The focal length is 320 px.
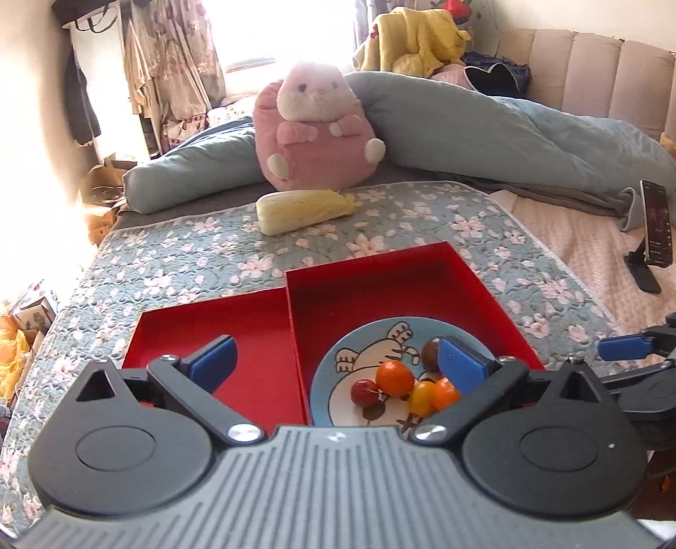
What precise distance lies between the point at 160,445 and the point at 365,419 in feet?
0.933

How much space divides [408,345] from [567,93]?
5.410ft

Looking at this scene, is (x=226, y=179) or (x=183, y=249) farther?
(x=226, y=179)

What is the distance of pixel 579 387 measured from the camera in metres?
0.068

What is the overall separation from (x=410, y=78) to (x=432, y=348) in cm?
77.7

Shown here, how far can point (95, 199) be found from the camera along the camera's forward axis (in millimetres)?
1585

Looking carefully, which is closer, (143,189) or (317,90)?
(317,90)

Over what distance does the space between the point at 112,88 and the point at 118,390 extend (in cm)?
284.1

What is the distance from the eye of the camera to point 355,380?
1.100 ft

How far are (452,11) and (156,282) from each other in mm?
2134

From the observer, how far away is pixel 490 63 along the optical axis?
4.517 ft

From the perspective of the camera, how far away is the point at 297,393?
13.23 inches

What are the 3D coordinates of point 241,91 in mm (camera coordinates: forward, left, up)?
(2089, 751, 1344)

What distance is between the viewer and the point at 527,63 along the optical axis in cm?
133.0

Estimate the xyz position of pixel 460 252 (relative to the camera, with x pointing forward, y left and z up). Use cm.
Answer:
(52.0, -21.1, 2.3)

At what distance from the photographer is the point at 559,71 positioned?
1.122 m

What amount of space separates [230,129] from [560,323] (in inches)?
39.95

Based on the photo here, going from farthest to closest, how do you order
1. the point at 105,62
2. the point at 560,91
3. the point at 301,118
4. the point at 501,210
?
1. the point at 105,62
2. the point at 560,91
3. the point at 301,118
4. the point at 501,210

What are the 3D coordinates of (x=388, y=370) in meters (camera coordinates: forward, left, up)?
(0.308, -0.051, -0.107)

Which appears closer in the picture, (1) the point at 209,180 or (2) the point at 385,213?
(2) the point at 385,213

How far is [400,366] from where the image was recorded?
0.312 meters

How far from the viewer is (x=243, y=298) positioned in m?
0.438

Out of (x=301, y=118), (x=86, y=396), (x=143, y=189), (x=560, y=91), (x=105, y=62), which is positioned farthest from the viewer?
(x=105, y=62)
